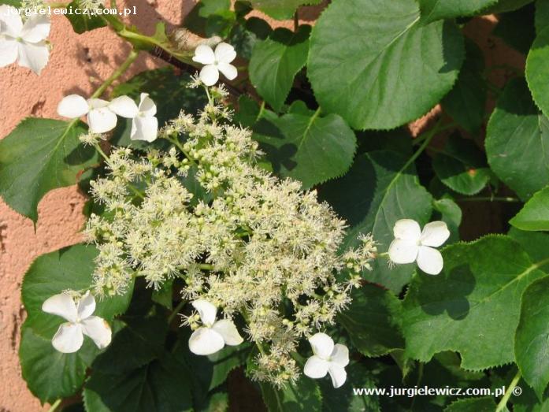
Operator: Between the green leaf at (470, 302) and the hydrangea flower cluster at (225, 239), which is nearer the lens?
Robot: the hydrangea flower cluster
Operator: Estimate how far point (377, 191) lies from the green leaf at (470, 302) in the physical scene.
Robot: 3.9 inches
Operator: does the camera sit more than 10 inches from point (362, 301)
True or false?
Robot: true
